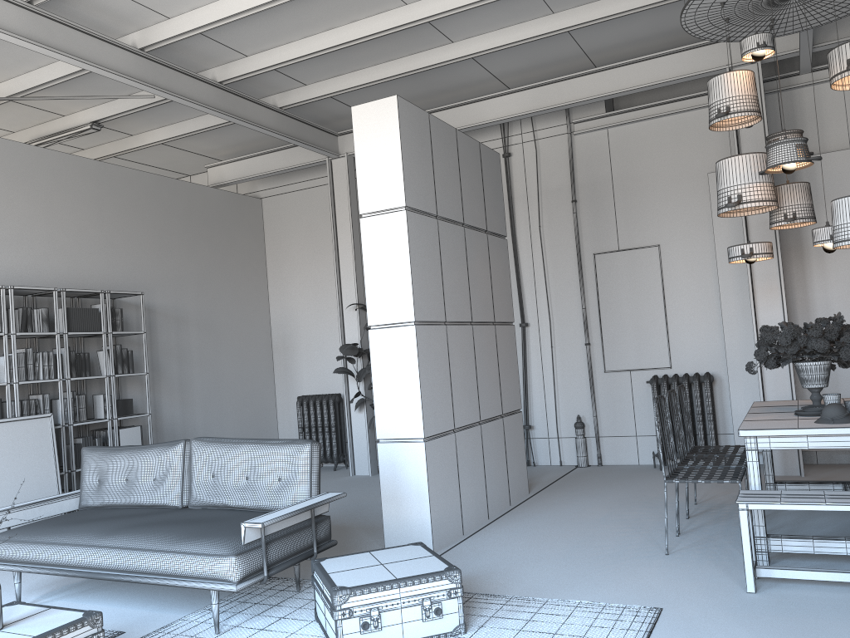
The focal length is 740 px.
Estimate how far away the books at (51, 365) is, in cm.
681.9
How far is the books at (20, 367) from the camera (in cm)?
654.4
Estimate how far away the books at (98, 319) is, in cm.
740.0
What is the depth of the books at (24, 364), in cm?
663.5
